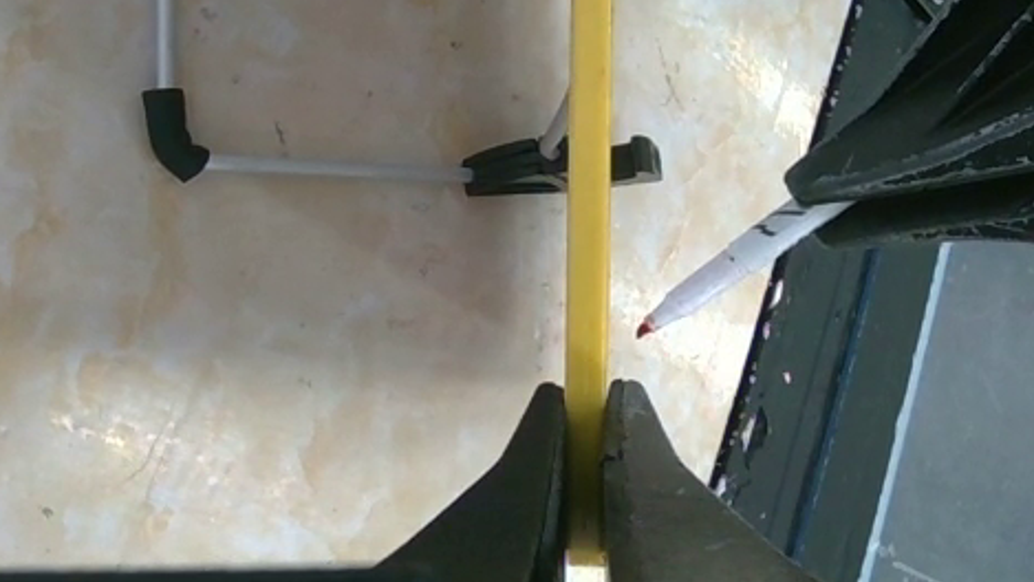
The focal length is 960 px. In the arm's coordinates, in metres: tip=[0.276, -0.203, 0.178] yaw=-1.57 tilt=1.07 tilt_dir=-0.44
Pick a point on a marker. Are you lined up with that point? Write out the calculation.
Marker: pixel (752, 250)
Where the gripper would land if it went straight down: (240, 370)
Error right in the image ≈ 0.090 m
Error up in the image ≈ 0.033 m
Image right, in the arm's axes = (cos(yaw), sin(yaw)) = (cos(-1.57), sin(-1.57)) = (0.001, -1.000)
Image up, in the arm's axes = (-sin(yaw), cos(yaw)) = (1.000, 0.001)
Move = error right × image right + error up × image up = 0.090 × (0.001, -1.000) + 0.033 × (1.000, 0.001) = (0.033, -0.090) m
New position = tip + move = (0.276, -0.203) + (0.033, -0.090) = (0.309, -0.293) m
Length of the move = √(0.033² + (-0.090)²) = 0.096 m
Lined up (within 0.02 m)? 0.096 ≥ 0.02, so no
